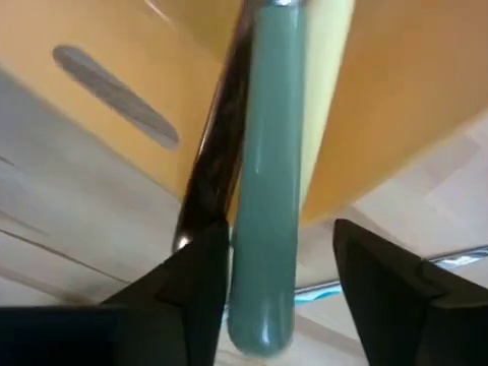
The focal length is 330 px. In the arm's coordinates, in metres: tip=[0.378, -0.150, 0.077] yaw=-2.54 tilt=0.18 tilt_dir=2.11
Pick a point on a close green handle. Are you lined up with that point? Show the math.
Close green handle: at (263, 183)
Where the gripper would land: (288, 236)
Offset right in the image ≈ -0.009 m
Offset up in the image ≈ 0.026 m
Image right, in the arm's axes = (cos(yaw), sin(yaw)) = (cos(-2.54), sin(-2.54)) = (-0.824, -0.566)
Image up, in the arm's axes = (-sin(yaw), cos(yaw)) = (0.566, -0.824)
Move = offset right × image right + offset up × image up = -0.009 × (-0.824, -0.566) + 0.026 × (0.566, -0.824) = (0.022, -0.016) m
Target = tip + move = (0.378, -0.150) + (0.022, -0.016) = (0.400, -0.166) m
Length of the move = √(0.022² + (-0.016)²) = 0.027 m
Lined up (within 0.02 m)? 0.027 ≥ 0.02, so no
